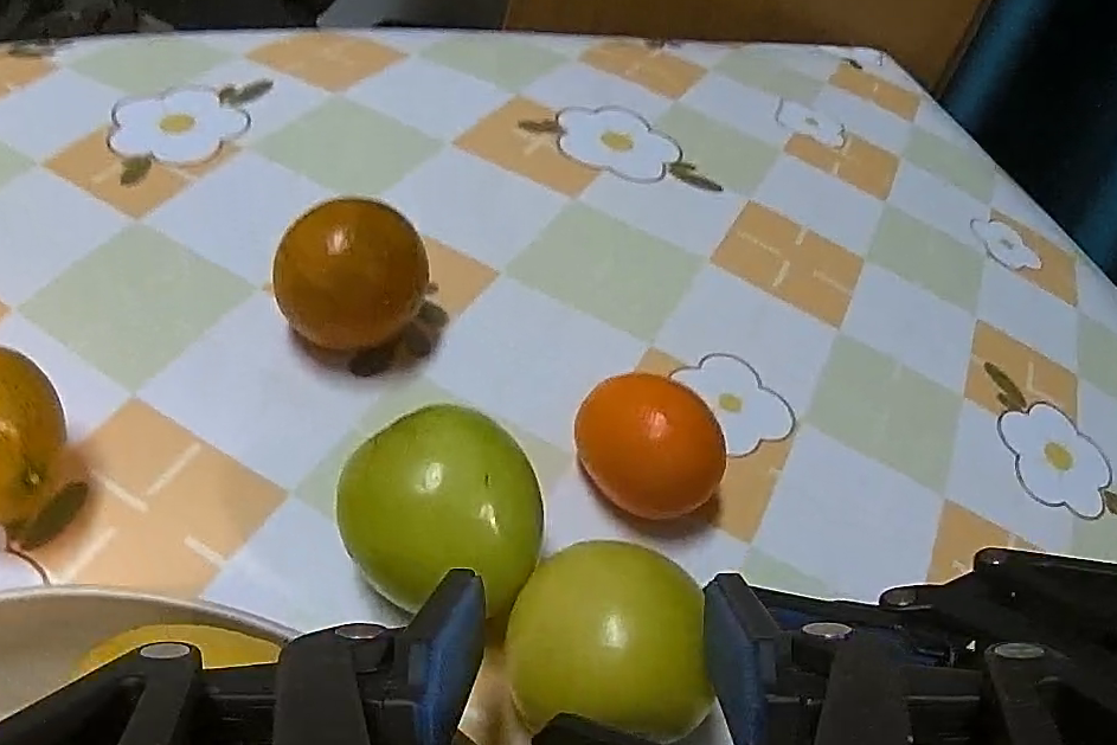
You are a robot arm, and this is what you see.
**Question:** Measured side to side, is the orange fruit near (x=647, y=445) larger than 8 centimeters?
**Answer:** no

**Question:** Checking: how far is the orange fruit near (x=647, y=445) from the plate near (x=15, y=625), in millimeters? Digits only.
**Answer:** 155

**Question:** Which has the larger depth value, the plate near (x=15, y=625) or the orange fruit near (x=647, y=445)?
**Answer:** orange fruit

